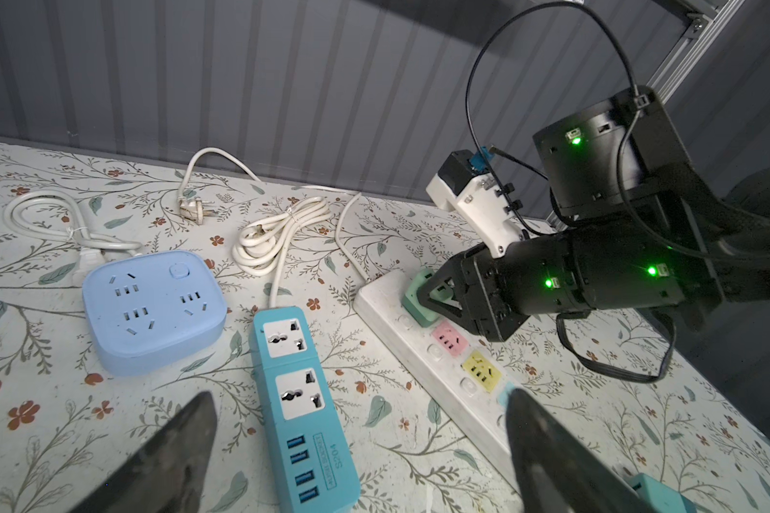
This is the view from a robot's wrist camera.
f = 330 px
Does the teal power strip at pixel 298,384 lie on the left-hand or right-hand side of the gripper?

left

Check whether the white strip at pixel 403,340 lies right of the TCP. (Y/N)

Y

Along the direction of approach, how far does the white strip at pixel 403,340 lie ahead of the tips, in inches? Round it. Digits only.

8

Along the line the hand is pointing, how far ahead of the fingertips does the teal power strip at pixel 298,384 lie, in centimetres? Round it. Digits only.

12

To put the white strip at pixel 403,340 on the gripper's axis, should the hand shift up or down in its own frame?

down

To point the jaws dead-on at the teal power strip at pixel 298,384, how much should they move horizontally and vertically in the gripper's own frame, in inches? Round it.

left by 2; down by 6

